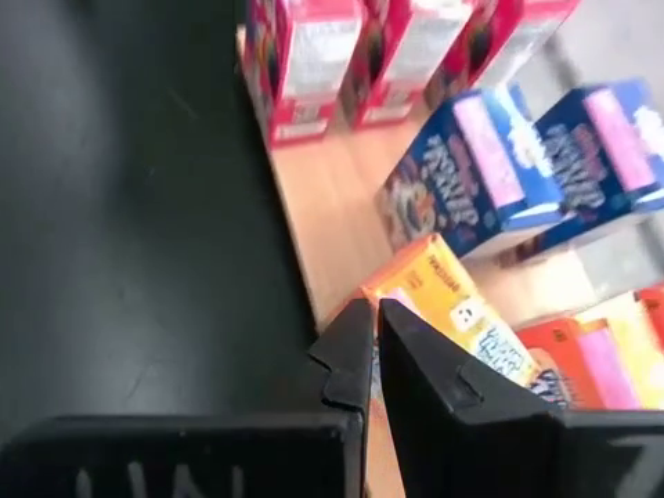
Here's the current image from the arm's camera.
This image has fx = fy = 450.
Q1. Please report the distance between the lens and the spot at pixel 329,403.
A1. Close to 6.1 centimetres.

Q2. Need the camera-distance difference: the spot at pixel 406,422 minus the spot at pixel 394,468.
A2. My estimate is -19.2 centimetres.

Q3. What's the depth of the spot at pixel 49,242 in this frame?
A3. About 31.7 centimetres.

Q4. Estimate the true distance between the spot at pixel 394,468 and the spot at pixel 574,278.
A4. Approximately 19.3 centimetres.

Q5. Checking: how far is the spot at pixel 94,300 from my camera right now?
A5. Approximately 31.1 centimetres.

